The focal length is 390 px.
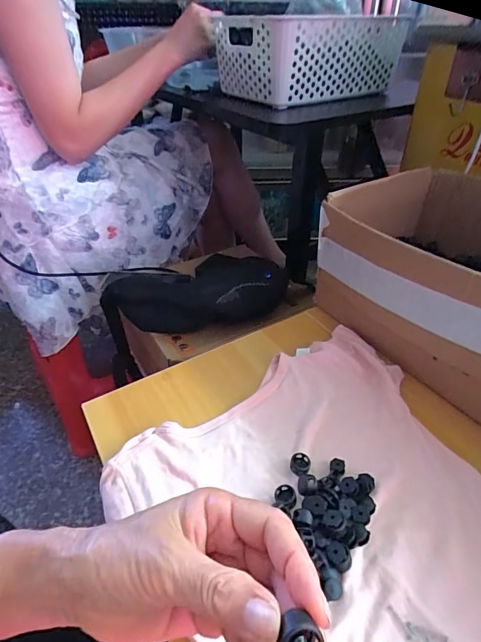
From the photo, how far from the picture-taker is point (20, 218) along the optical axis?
632 millimetres

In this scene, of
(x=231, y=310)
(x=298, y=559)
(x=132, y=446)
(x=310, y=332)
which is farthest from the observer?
(x=231, y=310)

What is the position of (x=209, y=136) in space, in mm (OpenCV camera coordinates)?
(-73, -439, 919)

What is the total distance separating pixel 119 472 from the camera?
0.343 metres

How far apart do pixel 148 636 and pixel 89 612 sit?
32 millimetres

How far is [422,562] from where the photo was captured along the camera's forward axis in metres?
0.286

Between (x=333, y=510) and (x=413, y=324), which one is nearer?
(x=333, y=510)

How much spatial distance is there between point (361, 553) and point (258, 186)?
1.291 metres

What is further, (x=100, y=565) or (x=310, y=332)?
(x=310, y=332)

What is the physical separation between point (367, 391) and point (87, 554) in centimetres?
29.1

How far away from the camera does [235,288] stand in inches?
22.86

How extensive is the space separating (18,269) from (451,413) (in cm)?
68.7

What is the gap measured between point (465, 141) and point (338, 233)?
28.9 centimetres

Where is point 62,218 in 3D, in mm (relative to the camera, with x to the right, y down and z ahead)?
(-301, -174, 657)

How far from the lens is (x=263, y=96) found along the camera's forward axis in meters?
0.586

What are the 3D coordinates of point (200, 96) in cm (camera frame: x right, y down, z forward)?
(-7.0, -39.6, 67.8)

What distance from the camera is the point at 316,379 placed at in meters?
0.420

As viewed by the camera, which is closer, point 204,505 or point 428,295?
point 204,505

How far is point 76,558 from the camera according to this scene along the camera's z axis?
0.663 ft

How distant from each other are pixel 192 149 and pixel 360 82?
1.224ft

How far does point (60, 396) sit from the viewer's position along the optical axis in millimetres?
947

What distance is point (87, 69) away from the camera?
849 mm

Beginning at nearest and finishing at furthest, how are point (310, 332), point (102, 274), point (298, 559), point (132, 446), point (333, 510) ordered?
point (298, 559)
point (333, 510)
point (132, 446)
point (310, 332)
point (102, 274)
